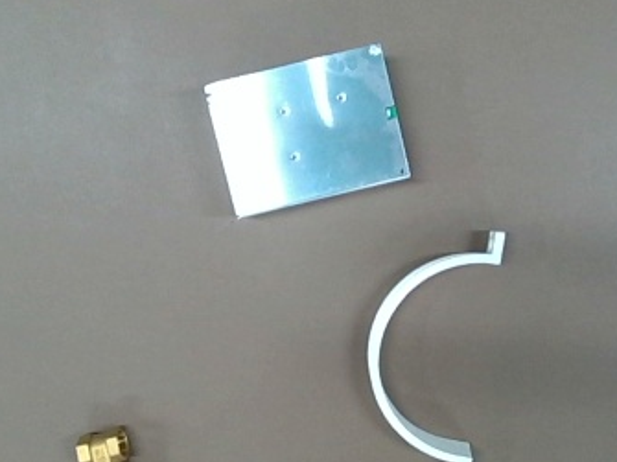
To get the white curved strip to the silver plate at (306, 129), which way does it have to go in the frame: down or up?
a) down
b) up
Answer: b
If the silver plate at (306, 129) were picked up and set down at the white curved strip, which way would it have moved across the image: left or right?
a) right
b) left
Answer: a
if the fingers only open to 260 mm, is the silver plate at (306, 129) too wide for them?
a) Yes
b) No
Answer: b
